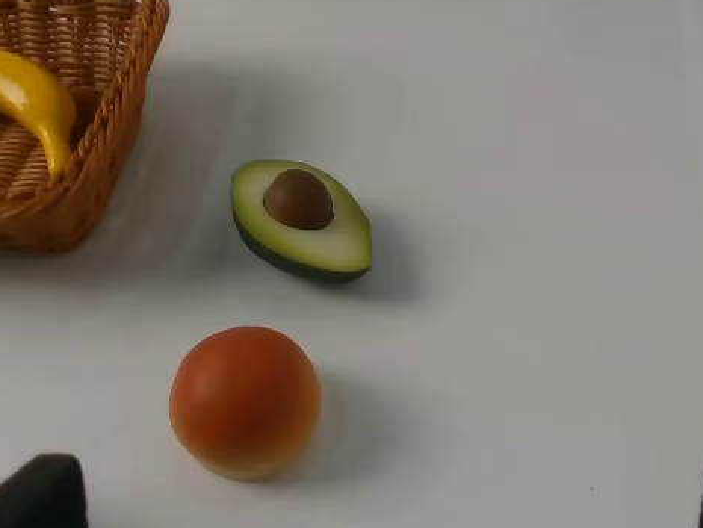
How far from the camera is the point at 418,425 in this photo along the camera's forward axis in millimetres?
433

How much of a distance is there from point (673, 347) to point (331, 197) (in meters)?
0.190

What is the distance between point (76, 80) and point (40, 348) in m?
0.205

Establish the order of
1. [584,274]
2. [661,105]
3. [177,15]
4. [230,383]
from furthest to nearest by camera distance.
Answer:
[177,15] > [661,105] > [584,274] > [230,383]

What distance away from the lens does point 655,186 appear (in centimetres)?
52.4

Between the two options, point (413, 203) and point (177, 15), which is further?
point (177, 15)

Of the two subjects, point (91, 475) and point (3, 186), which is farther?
point (3, 186)

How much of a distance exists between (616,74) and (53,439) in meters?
0.405

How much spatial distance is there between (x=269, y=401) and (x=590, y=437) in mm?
150

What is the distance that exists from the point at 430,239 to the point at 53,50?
28.1cm

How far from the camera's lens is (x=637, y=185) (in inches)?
20.71

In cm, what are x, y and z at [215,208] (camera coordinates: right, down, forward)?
(-8.0, -3.3, 53.6)

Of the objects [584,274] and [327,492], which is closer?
[327,492]

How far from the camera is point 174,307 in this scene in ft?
1.604

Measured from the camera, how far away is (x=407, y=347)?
46.3cm

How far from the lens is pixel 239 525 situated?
1.333ft

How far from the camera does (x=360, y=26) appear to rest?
2.117 feet

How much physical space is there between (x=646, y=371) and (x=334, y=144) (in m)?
0.233

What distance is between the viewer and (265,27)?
2.140 ft

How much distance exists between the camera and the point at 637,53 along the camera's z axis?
60.4 centimetres

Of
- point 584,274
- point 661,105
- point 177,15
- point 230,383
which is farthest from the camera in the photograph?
point 177,15

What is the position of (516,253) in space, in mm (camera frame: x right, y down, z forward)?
(90, -6, 498)

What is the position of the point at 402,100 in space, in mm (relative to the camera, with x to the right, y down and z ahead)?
(33, -106, 589)
